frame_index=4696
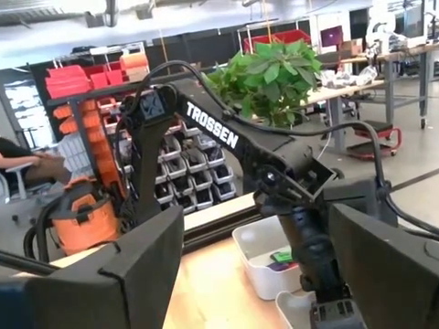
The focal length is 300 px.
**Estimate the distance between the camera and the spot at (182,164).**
Around 7.7 ft.

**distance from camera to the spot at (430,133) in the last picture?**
The spot at (430,133) in the last picture sits about 10.8 ft away.

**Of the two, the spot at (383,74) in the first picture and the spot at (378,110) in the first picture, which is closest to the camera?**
The spot at (383,74) in the first picture is closer to the camera.

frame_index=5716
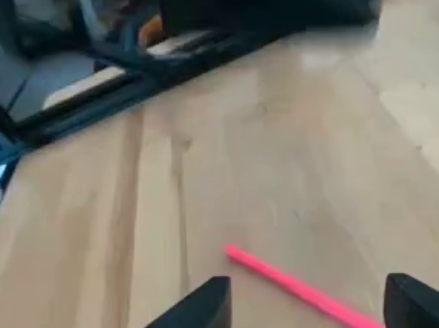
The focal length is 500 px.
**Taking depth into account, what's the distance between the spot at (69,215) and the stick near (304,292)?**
My estimate is 0.9 ft.

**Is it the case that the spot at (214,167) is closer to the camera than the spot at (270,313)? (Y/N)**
N

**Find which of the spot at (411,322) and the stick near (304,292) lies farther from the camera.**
That's the stick near (304,292).

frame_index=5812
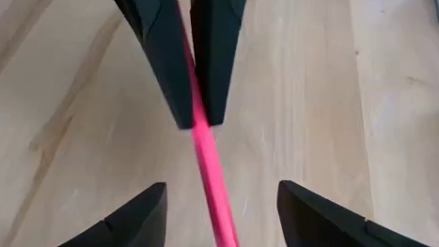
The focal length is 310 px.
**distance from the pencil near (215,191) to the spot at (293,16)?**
Somewhere around 0.7 ft.

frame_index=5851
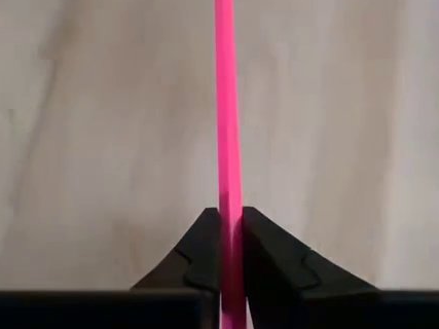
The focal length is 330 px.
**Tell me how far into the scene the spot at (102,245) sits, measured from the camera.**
It's 0.5 ft away.

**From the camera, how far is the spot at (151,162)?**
Roughly 0.5 ft from the viewpoint.

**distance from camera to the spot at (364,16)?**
Approximately 0.7 ft.

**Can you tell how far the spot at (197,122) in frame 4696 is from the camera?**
1.3 ft from the camera.

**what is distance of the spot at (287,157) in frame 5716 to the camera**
It's roughly 1.4 ft from the lens.

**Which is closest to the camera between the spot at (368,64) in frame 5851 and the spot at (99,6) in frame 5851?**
the spot at (99,6) in frame 5851

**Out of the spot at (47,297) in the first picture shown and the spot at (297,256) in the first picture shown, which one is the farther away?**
Probably the spot at (297,256) in the first picture shown.

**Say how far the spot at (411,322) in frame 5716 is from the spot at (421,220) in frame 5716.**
I'd say 0.8 ft.

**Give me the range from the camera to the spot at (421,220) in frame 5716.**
1.0 ft from the camera.

